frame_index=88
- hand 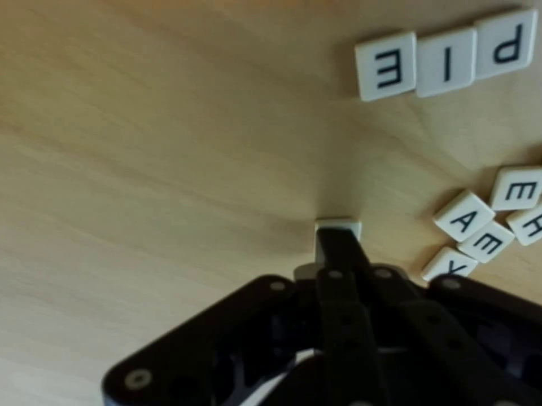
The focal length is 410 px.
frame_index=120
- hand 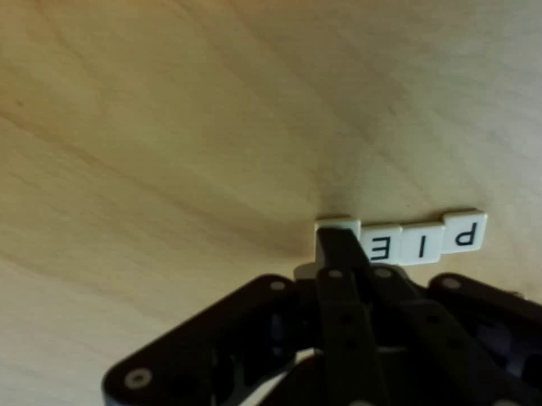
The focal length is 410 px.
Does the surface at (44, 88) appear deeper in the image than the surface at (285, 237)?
No
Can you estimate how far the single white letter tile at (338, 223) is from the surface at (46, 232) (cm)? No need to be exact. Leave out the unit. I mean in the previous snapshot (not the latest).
12
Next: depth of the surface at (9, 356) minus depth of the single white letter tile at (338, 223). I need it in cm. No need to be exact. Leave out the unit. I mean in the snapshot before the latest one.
3
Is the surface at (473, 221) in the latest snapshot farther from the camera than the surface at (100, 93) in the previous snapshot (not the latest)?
Yes
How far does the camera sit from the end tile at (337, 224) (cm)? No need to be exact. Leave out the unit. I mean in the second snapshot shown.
17
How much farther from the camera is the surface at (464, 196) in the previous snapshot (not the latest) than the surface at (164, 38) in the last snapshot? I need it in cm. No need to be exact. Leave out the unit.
3
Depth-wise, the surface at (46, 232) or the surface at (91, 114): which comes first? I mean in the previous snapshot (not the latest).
surface at (91, 114)
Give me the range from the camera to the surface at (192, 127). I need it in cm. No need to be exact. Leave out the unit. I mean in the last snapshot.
15
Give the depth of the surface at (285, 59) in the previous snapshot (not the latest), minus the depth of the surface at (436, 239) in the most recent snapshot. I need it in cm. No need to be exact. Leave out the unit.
-5
